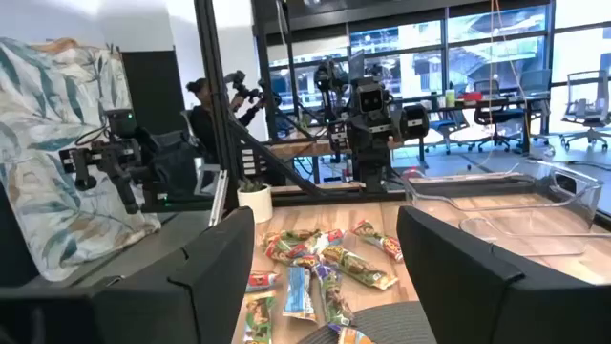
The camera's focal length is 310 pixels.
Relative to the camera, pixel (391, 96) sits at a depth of 604 millimeters.
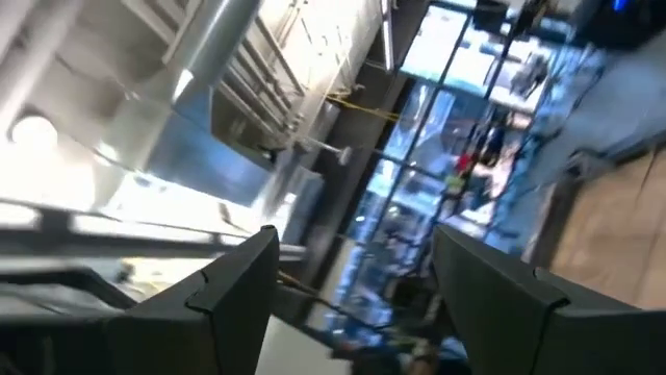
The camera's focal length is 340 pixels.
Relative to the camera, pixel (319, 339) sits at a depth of 2711 millimeters.
